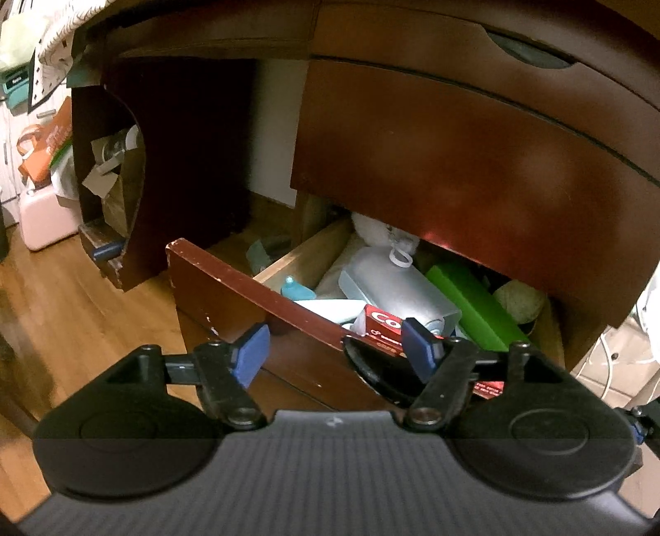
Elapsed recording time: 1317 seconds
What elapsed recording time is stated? 1317 seconds
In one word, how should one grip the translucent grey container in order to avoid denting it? Gently
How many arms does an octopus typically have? Eight arms
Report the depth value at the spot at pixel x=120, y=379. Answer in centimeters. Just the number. 6.9
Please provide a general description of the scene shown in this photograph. A two-fingered black gripper is positioned in front of a dark reddish-brown wooden desk with a lower drawer pulled open. The drawer contains assorted items, including a translucent grey container, a bright green object and a red box. A wooden floor is visible to the left, with various belongings in the background.
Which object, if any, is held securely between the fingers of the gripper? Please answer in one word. None
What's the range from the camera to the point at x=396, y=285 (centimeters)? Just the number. 28.7
